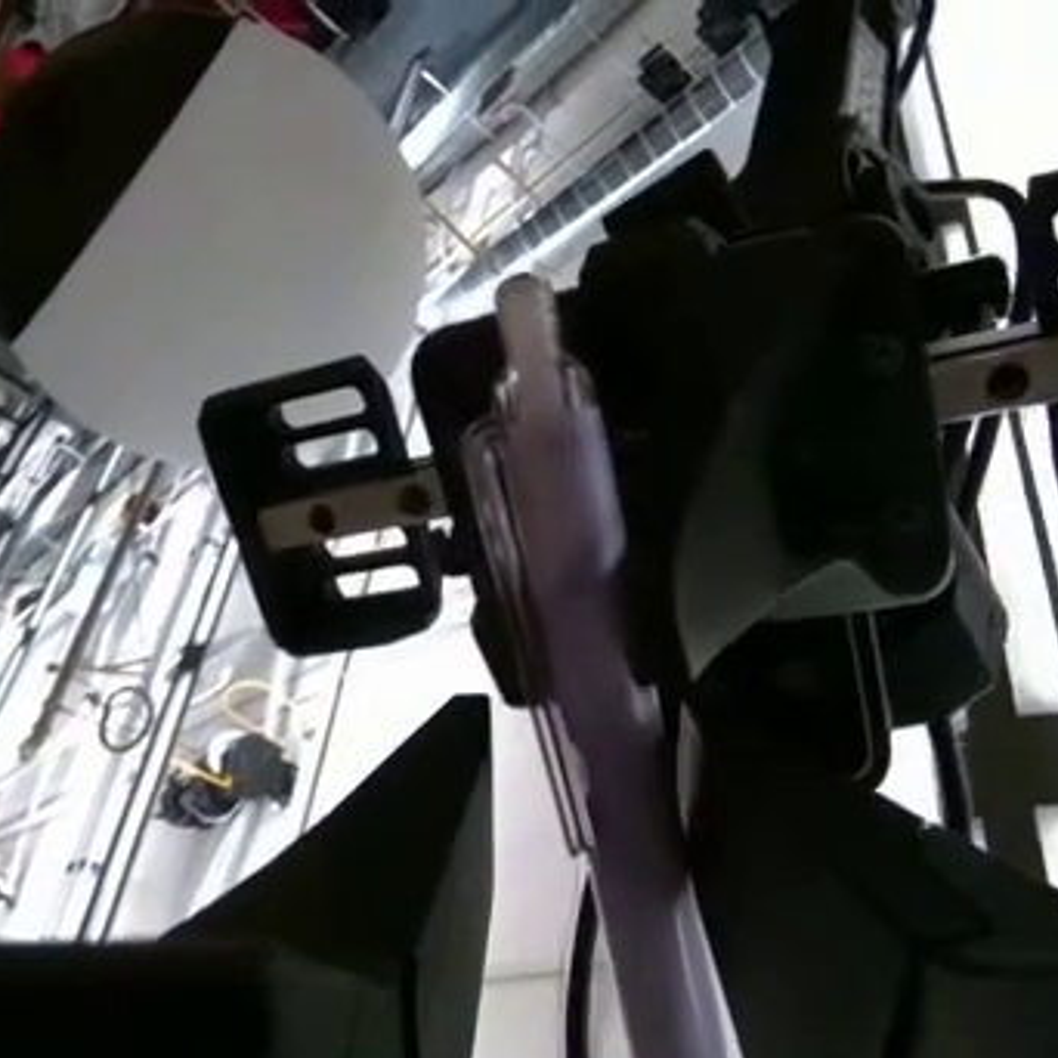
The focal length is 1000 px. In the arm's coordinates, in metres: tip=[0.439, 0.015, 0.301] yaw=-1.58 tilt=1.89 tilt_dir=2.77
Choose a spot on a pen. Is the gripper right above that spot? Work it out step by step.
Pen: pixel (620, 836)
Going straight down, the gripper lands at: (580, 730)
Gap right in the image ≈ -0.001 m
Gap up in the image ≈ 0.010 m (measured parallel to the ground, though from here the point appears below the landing spot)
Image right, in the arm's axes = (cos(yaw), sin(yaw)) = (cos(-1.58), sin(-1.58)) = (-0.009, -1.000)
Image up, in the arm's axes = (-sin(yaw), cos(yaw)) = (1.000, -0.009)
Move = gap right × image right + gap up × image up = -0.001 × (-0.009, -1.000) + 0.010 × (1.000, -0.009) = (0.010, 0.001) m
New position = tip + move = (0.439, 0.015) + (0.010, 0.001) = (0.449, 0.016) m
Distance to move = √(0.010² + 0.001²) = 0.010 m
Lined up (within 0.02 m)? 0.010 < 0.02, so yes
